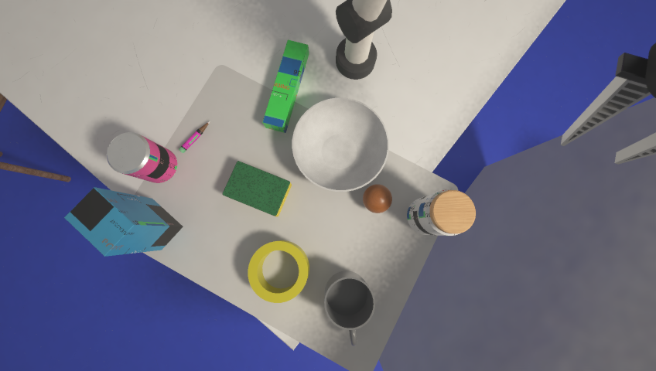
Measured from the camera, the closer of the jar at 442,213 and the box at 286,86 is the jar.
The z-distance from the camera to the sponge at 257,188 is 599 millimeters.
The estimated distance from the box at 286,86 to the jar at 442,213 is 387 millimeters.
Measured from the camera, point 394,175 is 641 millimeters away.
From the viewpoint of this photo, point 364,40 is 562 millimeters away.
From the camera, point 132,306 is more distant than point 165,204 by 833 millimeters.
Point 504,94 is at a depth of 1633 millimeters.
